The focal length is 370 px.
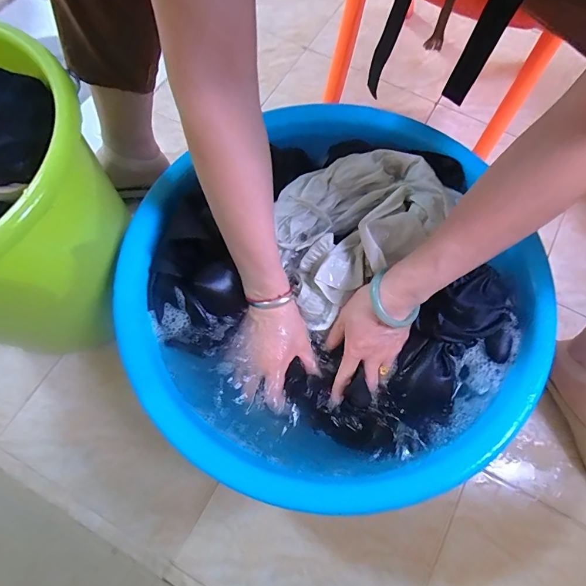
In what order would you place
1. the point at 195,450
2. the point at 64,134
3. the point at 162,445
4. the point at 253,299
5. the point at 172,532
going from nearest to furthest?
the point at 64,134 < the point at 195,450 < the point at 253,299 < the point at 172,532 < the point at 162,445

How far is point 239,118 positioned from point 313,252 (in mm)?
181

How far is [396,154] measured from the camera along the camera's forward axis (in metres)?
0.45

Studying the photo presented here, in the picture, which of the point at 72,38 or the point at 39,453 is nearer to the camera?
the point at 72,38

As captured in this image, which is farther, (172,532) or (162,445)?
(162,445)

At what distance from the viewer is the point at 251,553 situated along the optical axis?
476 mm

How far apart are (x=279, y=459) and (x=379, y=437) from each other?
11.0cm

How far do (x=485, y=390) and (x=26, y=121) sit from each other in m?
0.55

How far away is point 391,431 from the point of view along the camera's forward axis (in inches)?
15.42

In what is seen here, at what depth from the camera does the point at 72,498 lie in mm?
501

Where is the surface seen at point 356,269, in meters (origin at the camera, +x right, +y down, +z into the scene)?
(0.077, -0.028, 0.440)

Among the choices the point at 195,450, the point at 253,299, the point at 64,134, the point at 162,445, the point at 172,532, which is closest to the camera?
the point at 64,134

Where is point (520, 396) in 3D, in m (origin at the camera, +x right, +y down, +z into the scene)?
(0.243, 0.110, 0.374)

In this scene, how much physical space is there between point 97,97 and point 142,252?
0.24 m

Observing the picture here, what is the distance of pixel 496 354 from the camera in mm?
406

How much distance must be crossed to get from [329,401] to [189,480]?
248 millimetres

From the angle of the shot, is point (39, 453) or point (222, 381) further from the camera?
point (39, 453)

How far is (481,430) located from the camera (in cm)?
37.1

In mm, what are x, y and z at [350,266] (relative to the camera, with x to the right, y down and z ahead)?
(71, -31, 444)

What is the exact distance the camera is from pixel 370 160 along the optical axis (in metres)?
0.44

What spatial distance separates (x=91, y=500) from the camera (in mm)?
499

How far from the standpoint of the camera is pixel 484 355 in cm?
40.8

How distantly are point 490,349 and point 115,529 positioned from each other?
52.4cm
